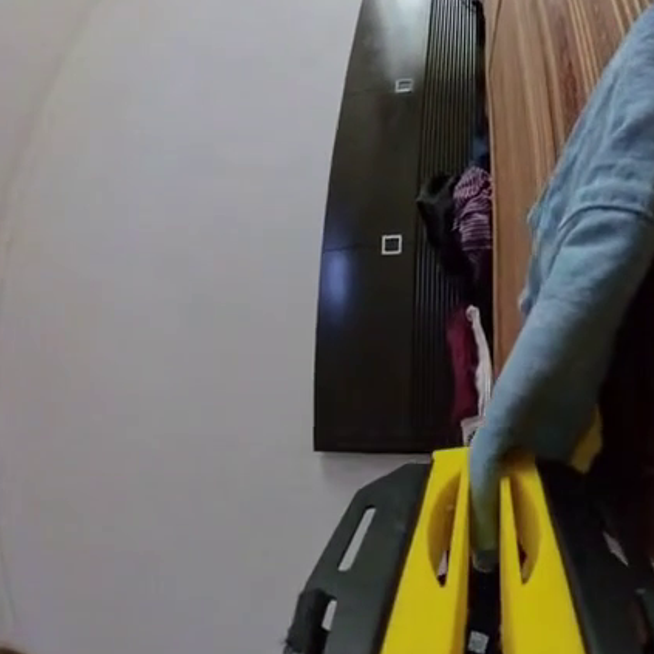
How much distance separates the camera from the spot at pixel (x=177, y=441)?
5 ft.
please estimate depth for the spot at pixel (x=204, y=183)
6 ft.
I need the actual distance from the spot at pixel (x=195, y=319) to the spot at pixel (x=405, y=177), not the on-screen one.
3 ft.
i need the depth for the spot at pixel (x=405, y=177)
5 ft.
Along the viewing direction, how far away is the spot at pixel (x=308, y=241)?
5 ft.
Could you estimate how far the spot at pixel (x=180, y=132) is from the camera?
6 ft.
How far away does the spot at pixel (x=195, y=319) sit from the point where this was shot?
5 ft.
Any idea how far the spot at pixel (x=180, y=132) is from the spot at pixel (x=204, y=183)?
1 ft.
